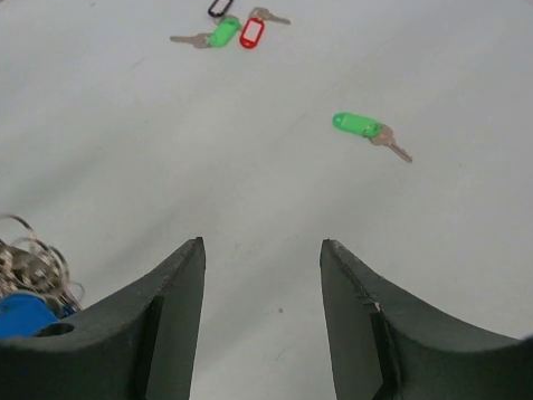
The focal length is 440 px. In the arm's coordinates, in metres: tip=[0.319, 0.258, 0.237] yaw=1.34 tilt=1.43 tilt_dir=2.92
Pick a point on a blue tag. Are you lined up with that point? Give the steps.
Blue tag: at (22, 314)
Going straight down, the gripper lands at: (291, 368)
Offset right in the image ≈ -0.096 m
Offset up in the image ≈ -0.013 m (measured in the arm's xy plane; from this camera angle, the point appears above the landing spot)
Image right, in the arm's axes = (cos(yaw), sin(yaw)) = (cos(1.34), sin(1.34)) = (0.229, 0.973)
Image up, in the arm's axes = (-sin(yaw), cos(yaw)) = (-0.973, 0.229)
Move = offset right · image right + offset up · image up = -0.096 · (0.229, 0.973) + (-0.013) · (-0.973, 0.229) = (-0.009, -0.096) m
New position = tip + move = (0.319, 0.258) + (-0.009, -0.096) = (0.310, 0.162) m
Length of the move = √((-0.009)² + (-0.096)²) = 0.096 m
Lined up (within 0.02 m)? 0.096 ≥ 0.02, so no
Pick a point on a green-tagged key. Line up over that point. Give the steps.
Green-tagged key: at (351, 123)
Going straight down, the gripper lands at: (291, 368)
Offset right in the image ≈ 0.068 m
Offset up in the image ≈ 0.231 m
Image right, in the arm's axes = (cos(yaw), sin(yaw)) = (cos(1.34), sin(1.34)) = (0.229, 0.973)
Image up, in the arm's axes = (-sin(yaw), cos(yaw)) = (-0.973, 0.229)
Move = offset right · image right + offset up · image up = 0.068 · (0.229, 0.973) + 0.231 · (-0.973, 0.229) = (-0.209, 0.119) m
New position = tip + move = (0.319, 0.258) + (-0.209, 0.119) = (0.110, 0.377) m
Length of the move = √((-0.209)² + 0.119²) = 0.241 m
Already lined up (within 0.02 m)? 0.241 ≥ 0.02, so no
